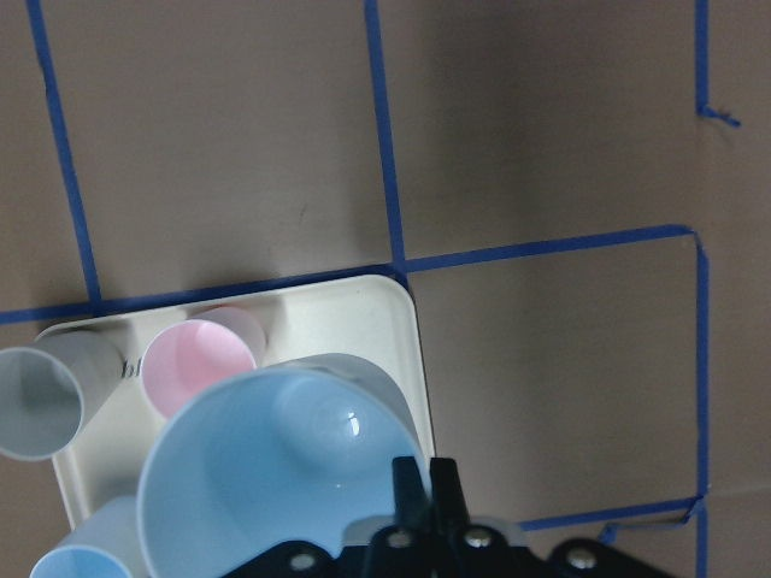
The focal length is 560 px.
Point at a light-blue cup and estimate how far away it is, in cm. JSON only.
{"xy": [280, 454], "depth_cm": 20.6}
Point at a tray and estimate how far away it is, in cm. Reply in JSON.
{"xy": [357, 316], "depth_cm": 44.8}
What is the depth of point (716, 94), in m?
0.45
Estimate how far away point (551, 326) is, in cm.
46.5
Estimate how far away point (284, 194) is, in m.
0.43
